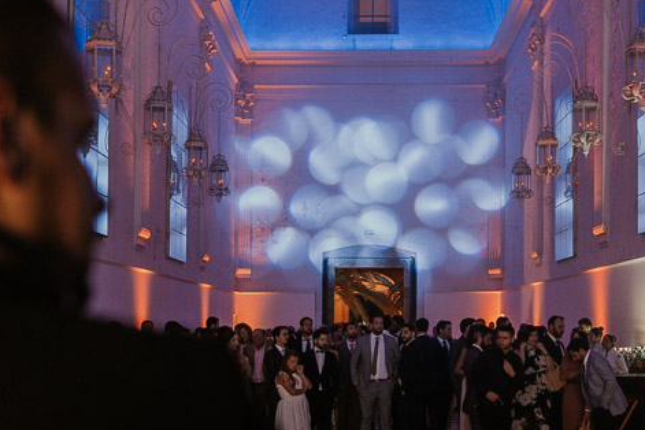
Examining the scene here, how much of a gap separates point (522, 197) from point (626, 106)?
631cm

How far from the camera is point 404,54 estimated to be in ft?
86.6

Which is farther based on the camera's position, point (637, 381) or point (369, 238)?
point (369, 238)

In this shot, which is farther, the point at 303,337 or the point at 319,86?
the point at 319,86

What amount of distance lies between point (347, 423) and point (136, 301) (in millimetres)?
3400

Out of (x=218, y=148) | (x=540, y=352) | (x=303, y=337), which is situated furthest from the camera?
(x=218, y=148)

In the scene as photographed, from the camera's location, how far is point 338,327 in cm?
1740

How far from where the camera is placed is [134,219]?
1460 centimetres

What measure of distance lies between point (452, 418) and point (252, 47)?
15113 millimetres

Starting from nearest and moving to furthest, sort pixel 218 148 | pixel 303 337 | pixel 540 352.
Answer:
pixel 540 352
pixel 303 337
pixel 218 148

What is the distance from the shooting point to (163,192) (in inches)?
659

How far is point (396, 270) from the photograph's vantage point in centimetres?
2589

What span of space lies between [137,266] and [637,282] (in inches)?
266

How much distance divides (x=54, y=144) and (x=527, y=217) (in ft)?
74.5

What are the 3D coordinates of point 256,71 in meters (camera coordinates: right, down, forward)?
(-1.67, -3.57, 26.30)

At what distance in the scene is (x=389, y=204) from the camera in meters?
26.2

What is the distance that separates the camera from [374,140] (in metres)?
26.3

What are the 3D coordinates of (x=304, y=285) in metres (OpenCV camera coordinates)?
(-0.46, 1.73, 25.75)

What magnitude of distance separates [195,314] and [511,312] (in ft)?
28.5

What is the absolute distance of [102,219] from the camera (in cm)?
1277

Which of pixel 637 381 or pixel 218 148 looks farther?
pixel 218 148

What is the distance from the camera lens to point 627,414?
38.3 ft

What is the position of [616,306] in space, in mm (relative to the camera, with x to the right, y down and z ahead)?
(4178, 1312, 15484)
